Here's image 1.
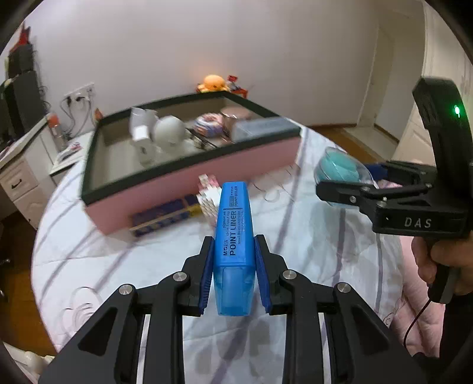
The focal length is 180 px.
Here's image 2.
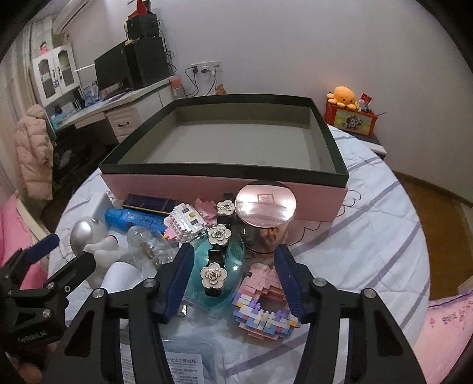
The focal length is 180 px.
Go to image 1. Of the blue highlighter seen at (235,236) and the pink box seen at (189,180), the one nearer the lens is the blue highlighter.
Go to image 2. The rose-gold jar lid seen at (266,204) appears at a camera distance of 0.130 m.
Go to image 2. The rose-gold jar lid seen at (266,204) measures 0.044 m across.
